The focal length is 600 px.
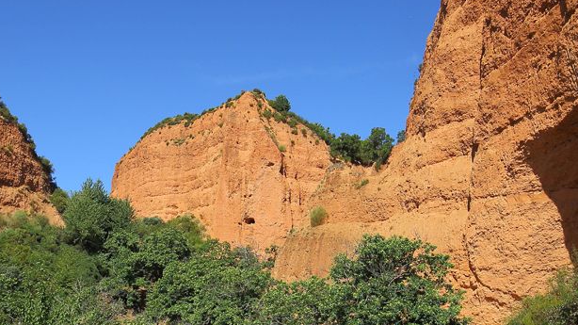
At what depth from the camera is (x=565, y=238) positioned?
21.0 meters

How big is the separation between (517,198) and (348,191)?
1250 cm

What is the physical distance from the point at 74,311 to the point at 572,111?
17.4 m

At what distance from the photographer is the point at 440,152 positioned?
90.8 feet

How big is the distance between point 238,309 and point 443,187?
11.4 metres

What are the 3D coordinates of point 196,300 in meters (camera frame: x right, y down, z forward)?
(-3.46, 5.12, 21.81)

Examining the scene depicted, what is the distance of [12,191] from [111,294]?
20.0 meters

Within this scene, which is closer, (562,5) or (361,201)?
(562,5)

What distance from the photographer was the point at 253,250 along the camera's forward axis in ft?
164

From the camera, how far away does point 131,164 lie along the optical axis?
6547 centimetres

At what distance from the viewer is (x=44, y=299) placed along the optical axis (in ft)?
76.6

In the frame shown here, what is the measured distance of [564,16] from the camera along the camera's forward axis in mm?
20638

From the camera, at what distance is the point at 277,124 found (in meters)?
57.0

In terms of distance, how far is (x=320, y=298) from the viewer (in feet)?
56.6

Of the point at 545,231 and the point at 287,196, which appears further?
the point at 287,196

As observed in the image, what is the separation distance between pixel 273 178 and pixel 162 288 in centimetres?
2879

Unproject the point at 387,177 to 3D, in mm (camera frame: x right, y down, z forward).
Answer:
(5039, 828, 31424)

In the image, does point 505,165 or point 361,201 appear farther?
point 361,201

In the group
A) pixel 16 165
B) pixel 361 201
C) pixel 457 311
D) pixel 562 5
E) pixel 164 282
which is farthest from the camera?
pixel 16 165

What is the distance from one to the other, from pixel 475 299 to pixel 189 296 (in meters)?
11.4

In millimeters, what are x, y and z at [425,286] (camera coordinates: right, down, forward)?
(3913, 3618, 17427)

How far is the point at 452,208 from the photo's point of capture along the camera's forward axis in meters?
26.3

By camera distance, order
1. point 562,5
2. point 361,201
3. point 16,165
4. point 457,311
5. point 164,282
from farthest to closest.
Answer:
point 16,165 > point 361,201 > point 164,282 > point 562,5 > point 457,311
